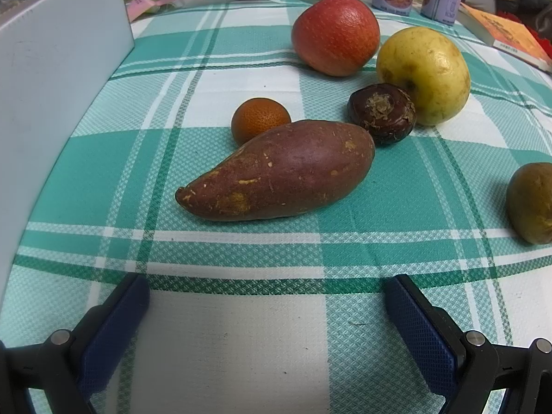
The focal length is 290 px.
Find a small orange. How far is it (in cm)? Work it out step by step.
Pixel: (257, 115)
Edge pixels: (231, 128), (281, 105)
Apparent size = √((281 - 231)² + (128 - 105)²) = 55 px
Real size ≈ 2.8 cm
Depth = focal length · real size / apparent size = 290 · 2.8 / 55 = 14.8 cm
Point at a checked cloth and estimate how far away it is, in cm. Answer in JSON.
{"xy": [264, 370], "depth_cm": 9.2}
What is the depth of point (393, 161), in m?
0.152
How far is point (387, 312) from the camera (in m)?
0.103
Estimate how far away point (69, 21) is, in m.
0.144
